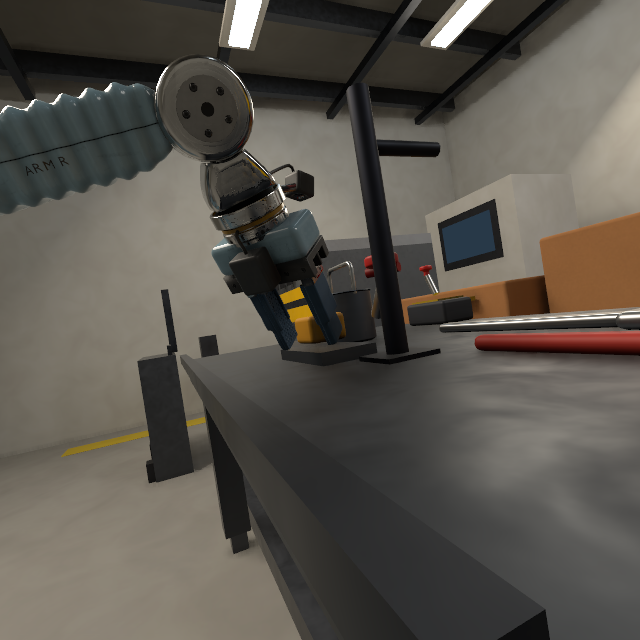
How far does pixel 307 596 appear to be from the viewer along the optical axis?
2.091ft

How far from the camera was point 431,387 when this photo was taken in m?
0.233

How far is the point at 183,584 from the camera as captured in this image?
4.849 ft

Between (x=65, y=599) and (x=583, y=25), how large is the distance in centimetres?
666.8

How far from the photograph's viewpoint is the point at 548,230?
11.390ft

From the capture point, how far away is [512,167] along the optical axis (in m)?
5.407

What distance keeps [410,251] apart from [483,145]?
437.5 centimetres

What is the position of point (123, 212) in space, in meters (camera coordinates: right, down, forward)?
(-2.375, -1.299, 4.550)

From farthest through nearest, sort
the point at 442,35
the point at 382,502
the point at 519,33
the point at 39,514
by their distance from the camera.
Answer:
the point at 519,33
the point at 442,35
the point at 39,514
the point at 382,502

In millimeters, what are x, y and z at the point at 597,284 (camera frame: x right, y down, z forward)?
(811, -104, 1100)

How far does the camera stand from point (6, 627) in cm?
139.0

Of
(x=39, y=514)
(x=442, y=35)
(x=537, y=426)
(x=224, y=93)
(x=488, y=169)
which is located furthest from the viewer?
(x=488, y=169)

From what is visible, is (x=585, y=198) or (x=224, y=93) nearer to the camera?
(x=224, y=93)

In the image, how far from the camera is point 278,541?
812 mm

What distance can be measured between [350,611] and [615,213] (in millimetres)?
5560

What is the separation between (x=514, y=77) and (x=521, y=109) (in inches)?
18.23

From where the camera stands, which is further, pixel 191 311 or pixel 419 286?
pixel 191 311

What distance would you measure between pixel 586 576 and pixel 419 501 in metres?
0.040

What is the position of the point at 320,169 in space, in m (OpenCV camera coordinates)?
(0.007, -2.225, 5.564)

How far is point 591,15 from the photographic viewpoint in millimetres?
4234

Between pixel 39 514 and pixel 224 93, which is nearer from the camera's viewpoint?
pixel 224 93

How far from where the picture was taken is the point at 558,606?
0.062 m

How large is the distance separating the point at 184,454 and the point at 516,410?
286.7cm
